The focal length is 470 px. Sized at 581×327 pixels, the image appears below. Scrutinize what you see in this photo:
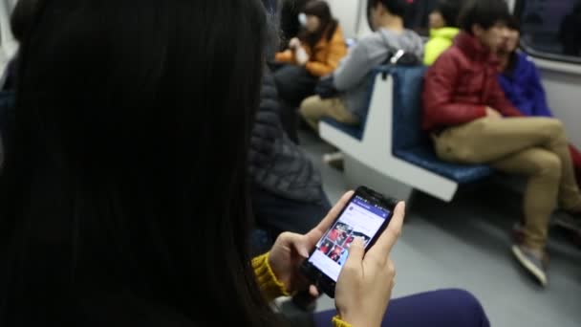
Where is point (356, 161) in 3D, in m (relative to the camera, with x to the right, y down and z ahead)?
(0.37, -0.01, 2.62)

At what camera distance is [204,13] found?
44 cm

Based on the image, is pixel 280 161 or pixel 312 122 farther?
pixel 312 122

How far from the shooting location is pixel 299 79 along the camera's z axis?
349 centimetres

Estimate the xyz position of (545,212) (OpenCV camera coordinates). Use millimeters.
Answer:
(1109, 214, 2029)

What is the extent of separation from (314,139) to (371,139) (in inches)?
54.2

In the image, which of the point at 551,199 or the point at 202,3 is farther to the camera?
the point at 551,199

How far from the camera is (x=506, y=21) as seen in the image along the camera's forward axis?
220 centimetres

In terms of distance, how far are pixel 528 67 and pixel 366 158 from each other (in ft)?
3.24

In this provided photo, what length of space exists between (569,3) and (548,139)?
95cm

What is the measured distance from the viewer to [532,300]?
5.96 ft

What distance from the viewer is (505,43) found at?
2361mm

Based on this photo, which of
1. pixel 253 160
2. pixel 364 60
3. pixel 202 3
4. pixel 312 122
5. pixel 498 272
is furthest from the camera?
pixel 312 122

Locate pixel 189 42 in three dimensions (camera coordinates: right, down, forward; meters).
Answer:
(-0.09, -0.11, 0.43)

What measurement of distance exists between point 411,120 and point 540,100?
0.76 metres

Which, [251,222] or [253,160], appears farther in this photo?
[253,160]

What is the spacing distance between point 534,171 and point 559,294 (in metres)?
0.52

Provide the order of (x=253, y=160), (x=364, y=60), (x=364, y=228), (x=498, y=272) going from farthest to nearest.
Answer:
(x=364, y=60), (x=498, y=272), (x=253, y=160), (x=364, y=228)

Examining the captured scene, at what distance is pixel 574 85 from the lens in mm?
2443

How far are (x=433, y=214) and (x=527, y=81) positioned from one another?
0.87 m

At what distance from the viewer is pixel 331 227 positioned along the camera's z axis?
857mm

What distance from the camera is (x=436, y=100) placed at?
84.8 inches

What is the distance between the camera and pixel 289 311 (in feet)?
5.30
